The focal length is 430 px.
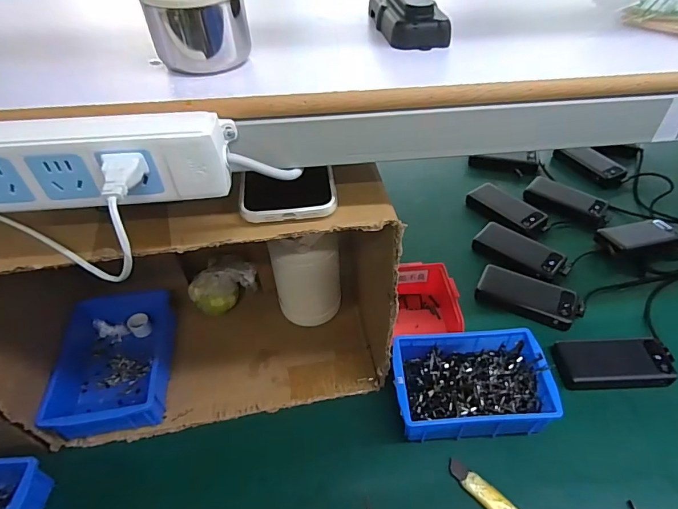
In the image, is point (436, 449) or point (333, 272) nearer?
point (436, 449)

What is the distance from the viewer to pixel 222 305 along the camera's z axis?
0.690 m

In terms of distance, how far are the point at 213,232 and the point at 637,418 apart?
602 mm

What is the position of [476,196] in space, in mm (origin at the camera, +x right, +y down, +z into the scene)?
(295, -123, 910)

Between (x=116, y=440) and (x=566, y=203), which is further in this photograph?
(x=566, y=203)

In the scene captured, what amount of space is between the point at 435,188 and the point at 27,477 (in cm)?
83.3

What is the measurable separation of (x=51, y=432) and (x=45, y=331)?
5.19 inches

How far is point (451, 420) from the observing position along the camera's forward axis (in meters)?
0.536

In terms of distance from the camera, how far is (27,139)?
10.91 inches

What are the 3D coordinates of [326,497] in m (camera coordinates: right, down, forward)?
(-0.016, 0.303, 0.517)

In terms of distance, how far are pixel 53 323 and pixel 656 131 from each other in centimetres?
71.0

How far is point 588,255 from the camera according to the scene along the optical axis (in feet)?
2.505

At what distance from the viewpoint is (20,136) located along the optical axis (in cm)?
27.7

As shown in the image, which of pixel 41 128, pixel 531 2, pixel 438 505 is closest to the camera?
pixel 41 128

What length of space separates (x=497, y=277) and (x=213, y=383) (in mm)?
493

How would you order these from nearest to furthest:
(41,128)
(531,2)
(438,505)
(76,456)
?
1. (41,128)
2. (438,505)
3. (76,456)
4. (531,2)

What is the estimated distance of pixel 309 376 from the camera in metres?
0.631

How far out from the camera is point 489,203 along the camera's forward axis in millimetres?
888

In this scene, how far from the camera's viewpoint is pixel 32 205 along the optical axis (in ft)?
1.011

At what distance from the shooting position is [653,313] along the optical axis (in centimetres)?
68.5

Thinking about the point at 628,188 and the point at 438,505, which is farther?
the point at 628,188

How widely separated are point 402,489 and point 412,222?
51.2 centimetres

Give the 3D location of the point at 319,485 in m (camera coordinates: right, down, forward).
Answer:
(-0.024, 0.294, 0.528)
